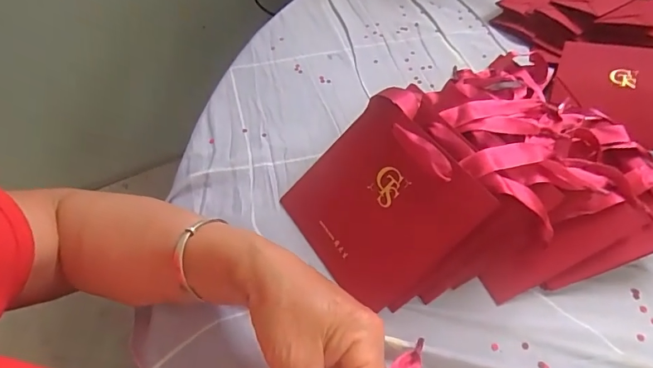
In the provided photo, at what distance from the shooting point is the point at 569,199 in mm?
347

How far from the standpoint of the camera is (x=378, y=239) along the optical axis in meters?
0.341

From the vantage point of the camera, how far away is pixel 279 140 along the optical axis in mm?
450

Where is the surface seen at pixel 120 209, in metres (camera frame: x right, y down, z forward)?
(-0.157, 0.020, 0.324)

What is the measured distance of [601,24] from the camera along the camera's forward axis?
0.567 meters

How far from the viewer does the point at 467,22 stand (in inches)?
25.04

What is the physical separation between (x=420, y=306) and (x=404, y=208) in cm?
8.2

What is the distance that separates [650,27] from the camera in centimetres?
53.5

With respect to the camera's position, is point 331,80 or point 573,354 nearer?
point 573,354

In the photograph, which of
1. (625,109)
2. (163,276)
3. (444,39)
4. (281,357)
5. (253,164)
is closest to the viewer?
(281,357)

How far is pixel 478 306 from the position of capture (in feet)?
1.146

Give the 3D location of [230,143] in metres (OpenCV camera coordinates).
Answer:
(-0.101, -0.043, 0.448)

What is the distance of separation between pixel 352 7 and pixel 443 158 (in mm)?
403

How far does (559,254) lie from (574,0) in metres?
0.448

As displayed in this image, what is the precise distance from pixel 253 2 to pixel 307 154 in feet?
3.815

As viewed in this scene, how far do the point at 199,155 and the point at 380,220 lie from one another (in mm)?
205

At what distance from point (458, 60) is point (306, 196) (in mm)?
316

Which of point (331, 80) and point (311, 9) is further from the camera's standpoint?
point (311, 9)

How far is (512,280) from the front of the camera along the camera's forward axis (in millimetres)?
357

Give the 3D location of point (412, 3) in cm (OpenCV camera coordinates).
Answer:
(13.2, -27.8, 65.2)

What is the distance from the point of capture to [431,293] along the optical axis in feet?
1.139

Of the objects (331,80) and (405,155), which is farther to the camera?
(331,80)

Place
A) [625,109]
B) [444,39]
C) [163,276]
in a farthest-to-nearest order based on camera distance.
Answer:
1. [444,39]
2. [625,109]
3. [163,276]
